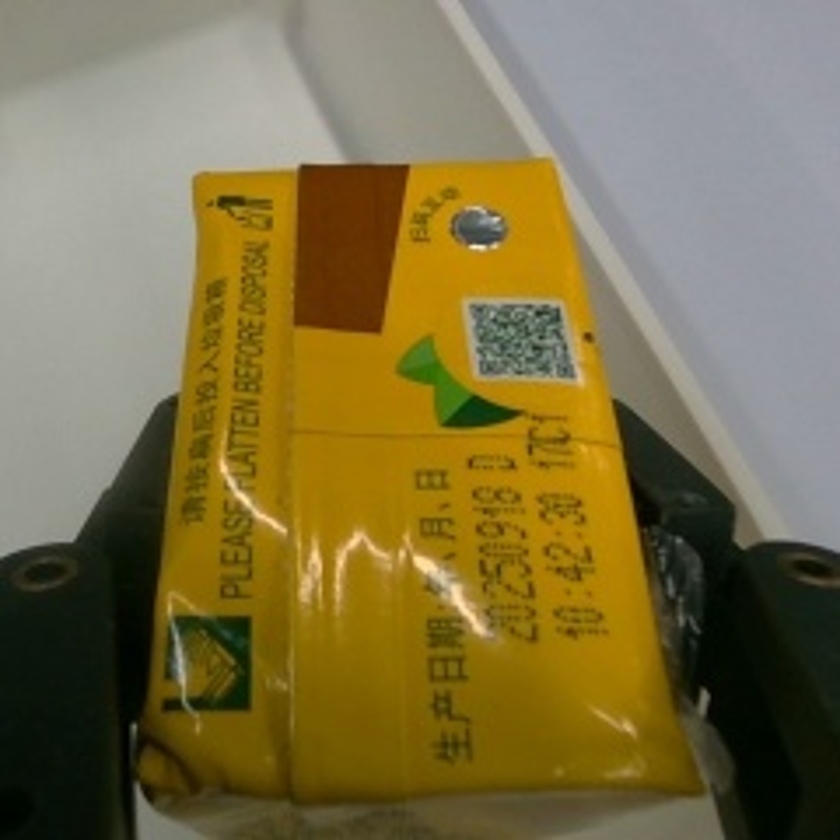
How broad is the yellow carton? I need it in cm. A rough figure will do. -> 4
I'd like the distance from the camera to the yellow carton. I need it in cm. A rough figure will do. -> 7
